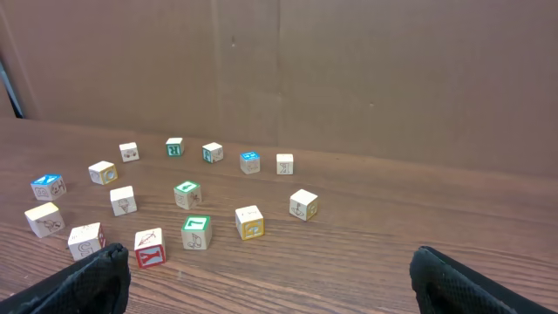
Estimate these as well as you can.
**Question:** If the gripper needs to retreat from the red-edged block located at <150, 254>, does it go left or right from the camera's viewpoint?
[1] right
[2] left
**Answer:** 1

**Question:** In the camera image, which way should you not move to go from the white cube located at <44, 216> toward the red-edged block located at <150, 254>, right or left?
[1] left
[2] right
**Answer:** 1

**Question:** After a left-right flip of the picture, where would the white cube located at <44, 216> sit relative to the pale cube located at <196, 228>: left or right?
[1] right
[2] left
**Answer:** 1

